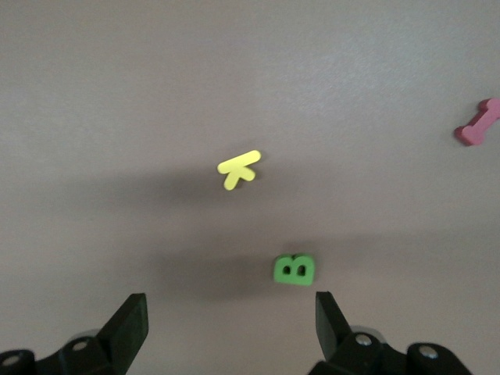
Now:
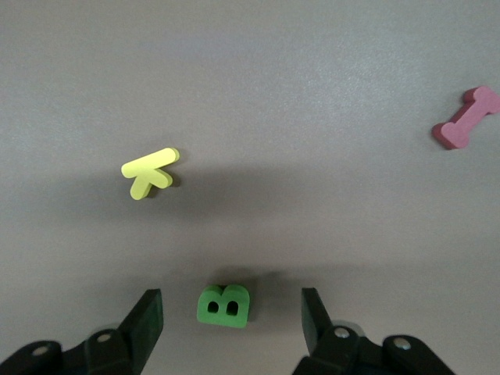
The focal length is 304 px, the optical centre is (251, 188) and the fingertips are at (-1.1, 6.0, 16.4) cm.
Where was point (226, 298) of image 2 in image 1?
[296, 263]
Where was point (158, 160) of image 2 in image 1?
[246, 160]
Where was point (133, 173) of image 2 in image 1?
[227, 170]
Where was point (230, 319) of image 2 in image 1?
[299, 279]
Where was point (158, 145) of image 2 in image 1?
[243, 148]
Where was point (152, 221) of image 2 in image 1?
[239, 206]
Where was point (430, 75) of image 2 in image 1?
[452, 89]
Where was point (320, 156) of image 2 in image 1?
[368, 153]
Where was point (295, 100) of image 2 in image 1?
[349, 111]
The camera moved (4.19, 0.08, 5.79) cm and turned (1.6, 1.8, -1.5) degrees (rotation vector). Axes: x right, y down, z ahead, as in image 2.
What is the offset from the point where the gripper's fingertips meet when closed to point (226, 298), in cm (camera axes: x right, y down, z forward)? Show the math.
Match in image 1: (296, 263)
Lens distortion: small
Without the rotation = (296, 263) rotated by (-1.6, -1.8, 1.5) degrees = (284, 273)
Parallax in x = 284 - 226 = 58 px
Pixels from centre = 284 - 251 = 33 px
Depth = (focal length * move right - pixels from centre * move ahead) / parallax = (304 * 4.19 - 33 * 5.79) / 58 = (1273.76 - 191.07) / 58 = 1082.69 / 58 = 18.7 cm
Right of the camera = (x - centre x) * depth / focal length = (226 - 251) * 18.7 / 304 = -1.5 cm
Down from the camera = (y - centre y) * depth / focal length = (298 - 188) * 18.7 / 304 = 6.8 cm
From the fingertips = (right, down, depth) - fingertips = (-1.5, 6.8, 18.7) - (-1.1, 6.0, 16.4) = (-0.4, 0.8, 2.3) cm
If I closed now, would that point be between the fingertips? no
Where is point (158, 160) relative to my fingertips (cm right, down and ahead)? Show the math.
Match in image 1: (246, 160)
Lens distortion: small
Without the rotation = (246, 160) rotated by (-1.6, -1.8, 1.5) degrees = (237, 168)
Parallax in x = 237 - 158 = 79 px
Pixels from centre = 237 - 251 = -14 px
Depth = (focal length * move right - pixels from centre * move ahead) / parallax = (304 * 4.19 - (-14) * 5.79) / 79 = (1273.76 - (-81.06)) / 79 = 1354.82 / 79 = 17.1 cm
Right of the camera = (x - centre x) * depth / focal length = (158 - 251) * 17.1 / 304 = -5.2 cm
Down from the camera = (y - centre y) * depth / focal length = (160 - 188) * 17.1 / 304 = -1.6 cm
From the fingertips = (right, down, depth) - fingertips = (-5.2, -1.6, 17.1) - (-1.1, 6.0, 16.4) = (-4.1, -7.6, 0.7) cm
If I closed now, would that point be between the fingertips? no
